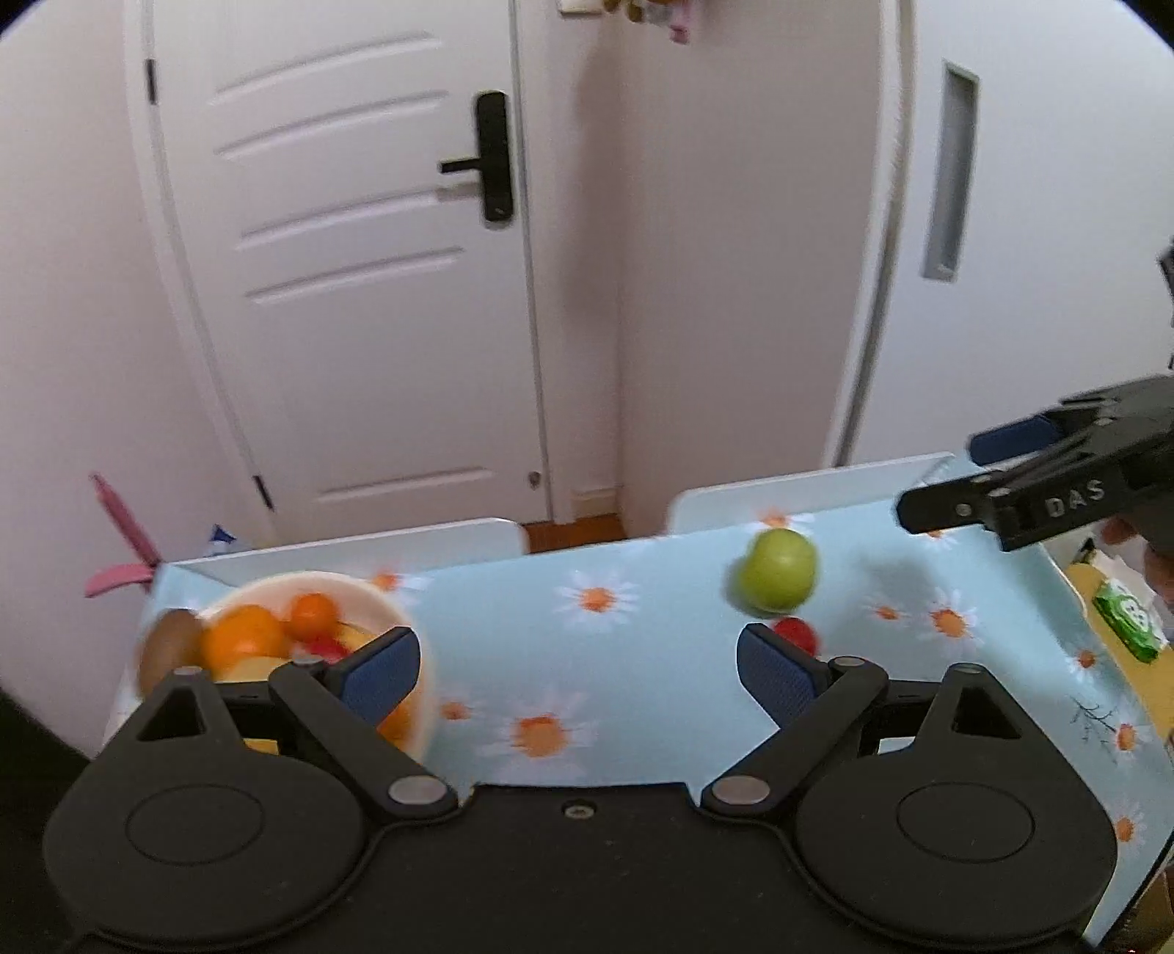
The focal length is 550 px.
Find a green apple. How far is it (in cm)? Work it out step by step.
Location: (778, 569)
Edge pixels: (761, 610), (799, 533)
Size in the image = sqrt((799 - 761)^2 + (610 - 533)^2) = 86 px
Real size ≈ 5.3 cm
Depth = focal length * real size / size in the image = 550 * 5.3 / 86 = 33.9 cm
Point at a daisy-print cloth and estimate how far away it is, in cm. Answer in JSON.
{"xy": [624, 661], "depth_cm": 31.7}
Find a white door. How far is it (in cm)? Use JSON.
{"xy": [353, 294], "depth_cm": 103.0}
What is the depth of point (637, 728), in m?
0.282
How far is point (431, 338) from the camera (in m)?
1.133
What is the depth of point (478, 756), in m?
0.271
